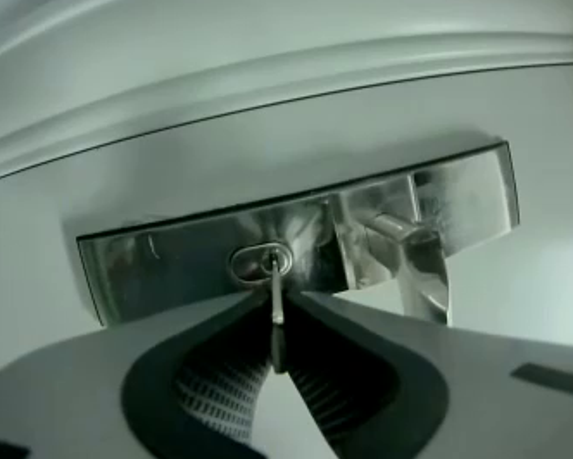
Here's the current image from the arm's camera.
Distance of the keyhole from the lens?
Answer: 16.1 cm
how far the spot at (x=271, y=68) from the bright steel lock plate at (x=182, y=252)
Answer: 13.0 cm
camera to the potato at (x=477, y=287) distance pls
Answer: I can't find the potato in this picture.
